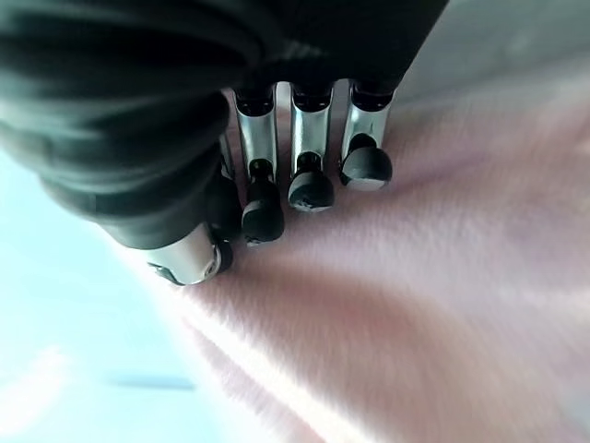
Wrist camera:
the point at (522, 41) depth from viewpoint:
138 millimeters
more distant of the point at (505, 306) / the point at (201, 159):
The point at (505, 306)
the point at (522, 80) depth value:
145 millimeters
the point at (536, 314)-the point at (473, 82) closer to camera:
The point at (536, 314)
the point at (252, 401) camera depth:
97 millimeters
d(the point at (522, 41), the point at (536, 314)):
129 millimeters
